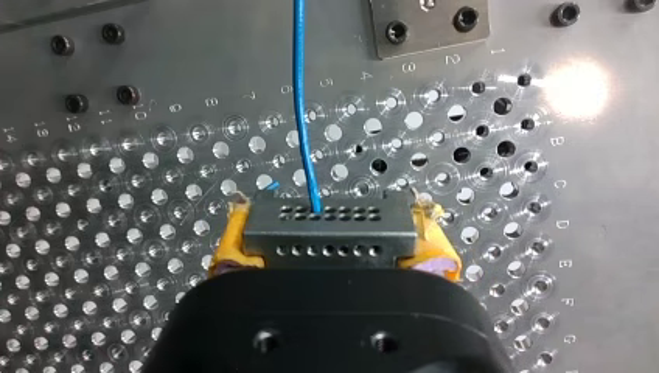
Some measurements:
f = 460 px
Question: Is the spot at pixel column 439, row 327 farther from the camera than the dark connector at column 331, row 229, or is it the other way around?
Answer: The dark connector at column 331, row 229.

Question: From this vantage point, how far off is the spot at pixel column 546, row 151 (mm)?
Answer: Depth: 220 millimeters.

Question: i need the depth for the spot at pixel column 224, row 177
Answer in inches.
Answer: It's 9.7 inches away.

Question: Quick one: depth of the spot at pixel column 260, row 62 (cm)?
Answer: Depth: 23.1 centimeters.

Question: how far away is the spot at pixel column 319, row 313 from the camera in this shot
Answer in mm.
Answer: Somewhere near 79 millimeters.

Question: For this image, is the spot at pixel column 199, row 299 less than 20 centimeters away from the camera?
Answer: yes

